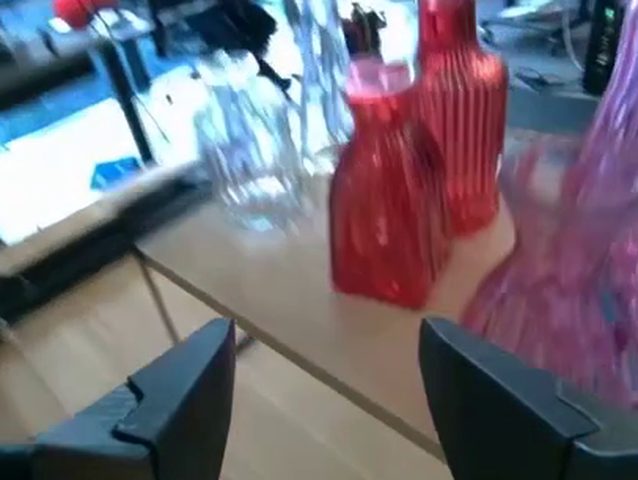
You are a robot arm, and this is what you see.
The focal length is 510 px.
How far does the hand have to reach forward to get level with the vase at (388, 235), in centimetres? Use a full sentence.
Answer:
In the pointing direction, the distance still to close between the jaws and the vase at (388, 235) is 12.5 cm.
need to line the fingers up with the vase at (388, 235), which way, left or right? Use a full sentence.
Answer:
The side of the gripper that the vase at (388, 235) is on is the right.
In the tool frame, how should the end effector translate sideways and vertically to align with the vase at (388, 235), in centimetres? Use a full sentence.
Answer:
The gripper should go 3.7 cm to the right and 2.1 cm down.
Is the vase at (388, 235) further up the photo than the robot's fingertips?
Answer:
Yes.
